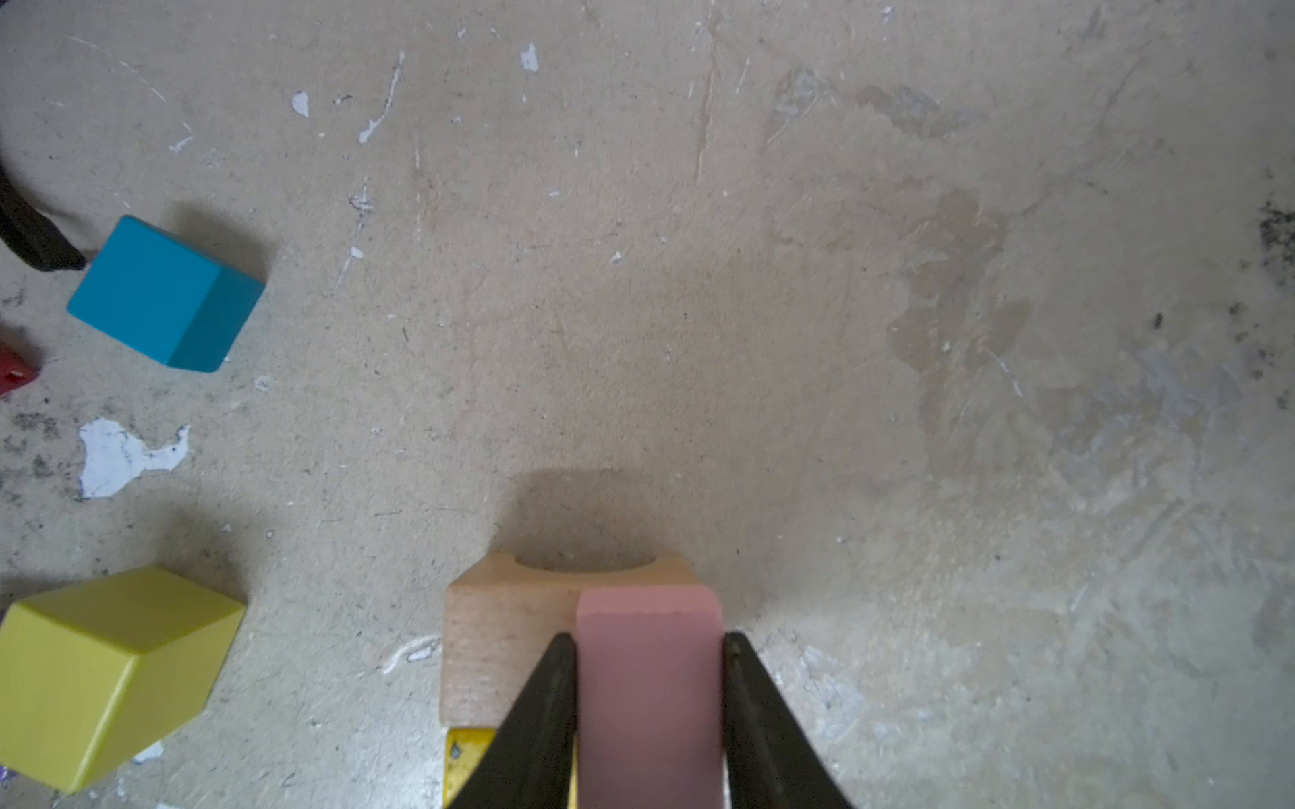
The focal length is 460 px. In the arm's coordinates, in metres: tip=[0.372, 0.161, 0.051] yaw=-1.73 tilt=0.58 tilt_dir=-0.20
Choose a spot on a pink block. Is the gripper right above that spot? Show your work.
Pink block: pixel (649, 633)
Going straight down, the gripper lands at: (640, 662)
Error right in the picture ≈ 0.002 m
Error up in the picture ≈ 0.007 m
Picture right, in the arm's axes = (cos(yaw), sin(yaw)) = (cos(-1.73), sin(-1.73)) = (-0.159, -0.987)
Picture up, in the arm's axes = (-sin(yaw), cos(yaw)) = (0.987, -0.159)
Move = error right × picture right + error up × picture up = 0.002 × (-0.159, -0.987) + 0.007 × (0.987, -0.159) = (0.007, -0.003) m
Goal = tip + move = (0.372, 0.161) + (0.007, -0.003) = (0.379, 0.158) m
Distance to move = √(0.007² + (-0.003)²) = 0.008 m
Lined up (within 0.02 m)? 0.008 < 0.02, so yes
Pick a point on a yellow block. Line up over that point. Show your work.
Yellow block: pixel (114, 647)
Going straight down, the gripper lands at: (640, 662)
Error right in the picture ≈ -0.114 m
Error up in the picture ≈ 0.002 m
Picture right, in the arm's axes = (cos(yaw), sin(yaw)) = (cos(-1.73), sin(-1.73)) = (-0.159, -0.987)
Picture up, in the arm's axes = (-sin(yaw), cos(yaw)) = (0.987, -0.159)
Move = error right × picture right + error up × picture up = -0.114 × (-0.159, -0.987) + 0.002 × (0.987, -0.159) = (0.020, 0.112) m
Goal = tip + move = (0.372, 0.161) + (0.020, 0.112) = (0.392, 0.273) m
Distance to move = √(0.020² + 0.112²) = 0.114 m
Lined up before moving (within 0.02 m)? 0.114 ≥ 0.02, so no
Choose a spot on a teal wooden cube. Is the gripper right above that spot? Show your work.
Teal wooden cube: pixel (155, 296)
Going straight down, the gripper lands at: (640, 662)
Error right in the picture ≈ -0.126 m
Error up in the picture ≈ 0.080 m
Picture right, in the arm's axes = (cos(yaw), sin(yaw)) = (cos(-1.73), sin(-1.73)) = (-0.159, -0.987)
Picture up, in the arm's axes = (-sin(yaw), cos(yaw)) = (0.987, -0.159)
Move = error right × picture right + error up × picture up = -0.126 × (-0.159, -0.987) + 0.080 × (0.987, -0.159) = (0.099, 0.112) m
Goal = tip + move = (0.372, 0.161) + (0.099, 0.112) = (0.471, 0.273) m
Distance to move = √(0.099² + 0.112²) = 0.149 m
Lined up (within 0.02 m)? 0.149 ≥ 0.02, so no
